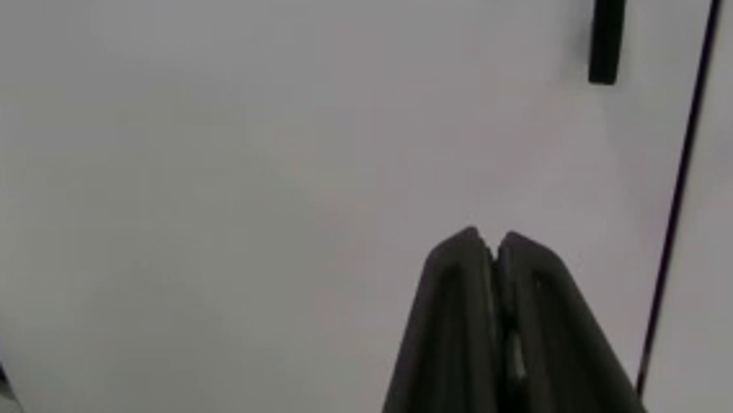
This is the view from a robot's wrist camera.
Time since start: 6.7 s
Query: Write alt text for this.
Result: A dark gripper in front of a pale panel with a black bar near the top.
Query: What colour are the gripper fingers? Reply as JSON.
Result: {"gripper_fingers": "black"}
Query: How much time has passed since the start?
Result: 6.7 s have passed since the start.
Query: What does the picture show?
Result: Dark gripper fingers point towards a plain, pale surface with a thin dark line and a black bar on the right.
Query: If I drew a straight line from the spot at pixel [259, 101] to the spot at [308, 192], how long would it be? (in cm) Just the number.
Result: 4.5
